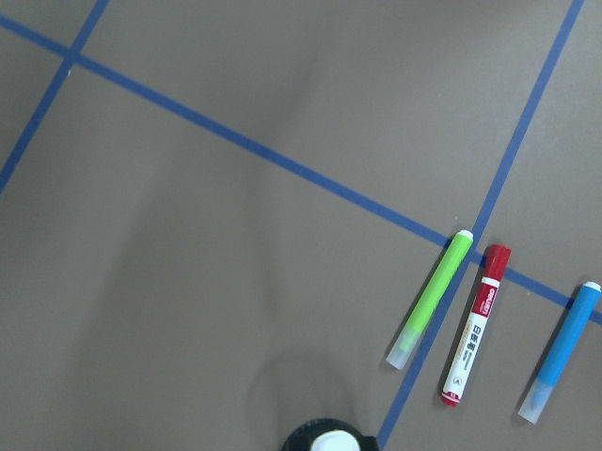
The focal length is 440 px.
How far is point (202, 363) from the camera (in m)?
0.380
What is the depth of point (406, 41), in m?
0.407
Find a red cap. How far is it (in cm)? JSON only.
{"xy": [499, 256], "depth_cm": 38.1}
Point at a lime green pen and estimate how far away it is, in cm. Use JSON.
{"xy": [458, 248], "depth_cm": 38.2}
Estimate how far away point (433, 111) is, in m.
0.402
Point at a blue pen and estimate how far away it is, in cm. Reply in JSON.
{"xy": [588, 296], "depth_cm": 38.1}
